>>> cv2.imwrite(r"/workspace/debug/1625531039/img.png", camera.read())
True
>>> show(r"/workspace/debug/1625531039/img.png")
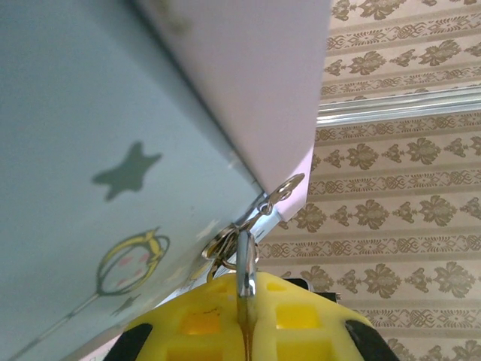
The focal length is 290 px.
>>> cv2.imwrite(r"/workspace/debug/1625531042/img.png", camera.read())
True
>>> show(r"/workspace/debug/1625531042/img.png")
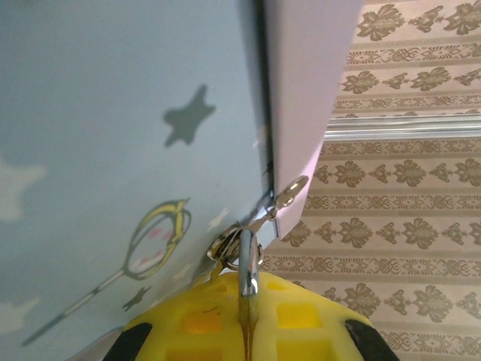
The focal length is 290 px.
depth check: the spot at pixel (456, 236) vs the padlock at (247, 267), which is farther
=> The spot at pixel (456, 236).
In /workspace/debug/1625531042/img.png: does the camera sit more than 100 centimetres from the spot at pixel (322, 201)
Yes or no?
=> No.
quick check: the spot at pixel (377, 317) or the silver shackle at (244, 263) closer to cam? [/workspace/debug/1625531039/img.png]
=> The silver shackle at (244, 263).
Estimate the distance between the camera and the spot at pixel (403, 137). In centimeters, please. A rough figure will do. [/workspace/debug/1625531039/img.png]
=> 70 centimetres.
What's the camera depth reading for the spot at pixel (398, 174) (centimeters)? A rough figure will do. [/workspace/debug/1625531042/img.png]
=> 69 centimetres.
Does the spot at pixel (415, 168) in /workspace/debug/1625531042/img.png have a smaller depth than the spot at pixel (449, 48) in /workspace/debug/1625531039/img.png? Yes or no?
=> No.
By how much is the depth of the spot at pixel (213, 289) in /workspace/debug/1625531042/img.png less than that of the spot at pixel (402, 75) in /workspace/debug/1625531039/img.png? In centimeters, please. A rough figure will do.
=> 55 centimetres.
